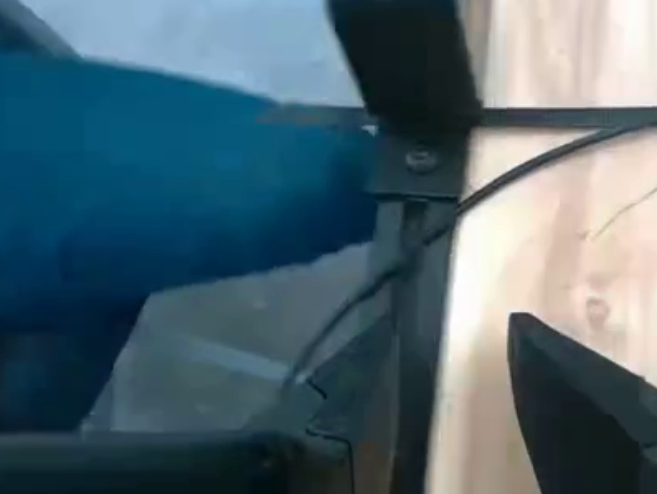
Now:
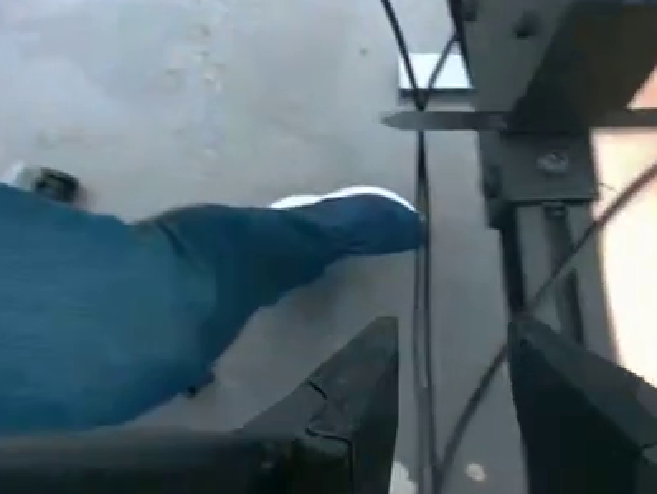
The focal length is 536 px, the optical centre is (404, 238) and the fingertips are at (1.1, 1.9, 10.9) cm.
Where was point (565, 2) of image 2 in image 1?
out of view
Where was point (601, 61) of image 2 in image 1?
[407, 57]
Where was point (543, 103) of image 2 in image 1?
[391, 100]
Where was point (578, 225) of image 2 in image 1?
[433, 223]
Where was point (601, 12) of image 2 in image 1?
[363, 8]
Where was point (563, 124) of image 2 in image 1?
[437, 122]
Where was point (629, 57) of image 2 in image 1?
[430, 52]
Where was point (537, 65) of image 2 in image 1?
[348, 60]
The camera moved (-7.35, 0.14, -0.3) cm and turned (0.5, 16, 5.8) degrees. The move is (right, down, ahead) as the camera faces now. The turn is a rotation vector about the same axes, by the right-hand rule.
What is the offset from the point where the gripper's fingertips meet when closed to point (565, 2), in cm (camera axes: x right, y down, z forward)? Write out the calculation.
Match in image 1: out of view, so can't triangulate
Depth ≈ 9.3 cm
Right of the camera = (x - centre x) · depth / focal length = (565 - 404) · 9.3 / 536 = 2.8 cm
Down from the camera = (y - centre y) · depth / focal length = (2 - 238) · 9.3 / 536 = -4.1 cm
From the fingertips = (right, down, depth) - fingertips = (2.8, -4.1, 9.3) - (1.1, 1.9, 10.9) = (1.7, -6.0, -1.6) cm
Would closing now pinch that exact spot? no
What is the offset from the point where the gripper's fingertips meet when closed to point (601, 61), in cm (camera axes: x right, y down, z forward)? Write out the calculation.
Match in image 1: (407, 57)
Lens distortion: small
With the camera's turn undone = (407, 57) rotated by (-0.5, -16, -5.8) degrees = (235, 63)
Parallax in x = 235 - 601 = -366 px
Pixels from centre = 235 - 404 = -169 px
Depth = (focal length · move right - pixels from centre · move ahead) / parallax = (536 · (-7.35) - (-169) · (-0.3)) / (-366) = (-3939.6 - 50.7) / (-366) = -3990.3 / (-366) = 10.9 cm
Right of the camera = (x - centre x) · depth / focal length = (601 - 404) · 10.9 / 536 = 4.0 cm
Down from the camera = (y - centre y) · depth / focal length = (61 - 238) · 10.9 / 536 = -3.6 cm
From the fingertips = (right, down, depth) - fingertips = (4.0, -3.6, 10.9) - (1.1, 1.9, 10.9) = (2.9, -5.5, 0.0) cm
Would closing now pinch that exact spot? no
